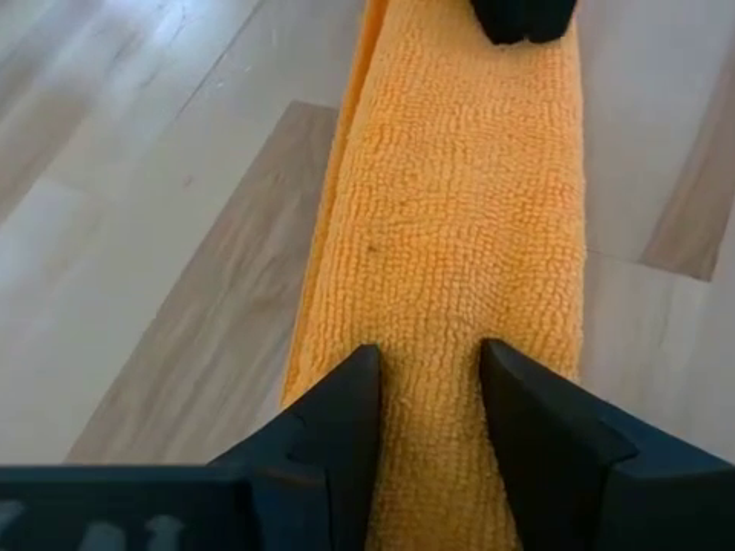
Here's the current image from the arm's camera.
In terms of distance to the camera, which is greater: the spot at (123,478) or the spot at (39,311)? the spot at (39,311)
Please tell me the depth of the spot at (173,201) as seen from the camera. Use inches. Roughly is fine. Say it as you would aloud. six inches
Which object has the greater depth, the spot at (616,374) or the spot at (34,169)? the spot at (34,169)
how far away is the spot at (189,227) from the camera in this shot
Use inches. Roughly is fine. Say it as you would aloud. six inches
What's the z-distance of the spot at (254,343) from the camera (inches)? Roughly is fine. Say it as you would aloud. five inches
